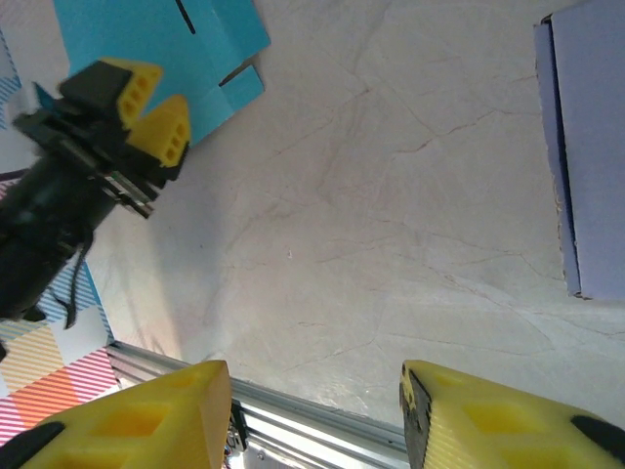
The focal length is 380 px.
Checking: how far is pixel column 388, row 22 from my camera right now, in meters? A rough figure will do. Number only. 0.24
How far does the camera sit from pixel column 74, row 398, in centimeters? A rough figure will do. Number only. 73
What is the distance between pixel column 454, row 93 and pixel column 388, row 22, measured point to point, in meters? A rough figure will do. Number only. 0.06
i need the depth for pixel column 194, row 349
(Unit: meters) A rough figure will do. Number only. 0.53
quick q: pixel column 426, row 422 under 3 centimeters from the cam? no
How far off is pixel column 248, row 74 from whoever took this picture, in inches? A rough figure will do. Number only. 12
